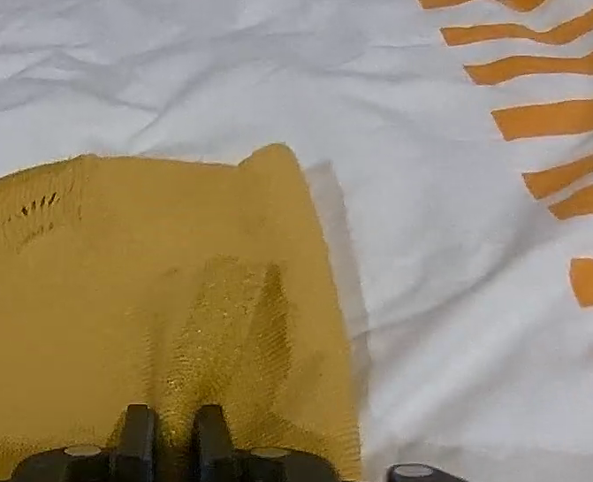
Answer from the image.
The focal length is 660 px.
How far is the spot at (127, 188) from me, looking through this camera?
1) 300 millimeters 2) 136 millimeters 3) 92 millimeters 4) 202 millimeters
4
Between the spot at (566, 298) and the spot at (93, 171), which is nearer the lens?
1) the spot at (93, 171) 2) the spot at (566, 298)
2
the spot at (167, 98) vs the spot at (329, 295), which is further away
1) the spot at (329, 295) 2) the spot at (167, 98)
2
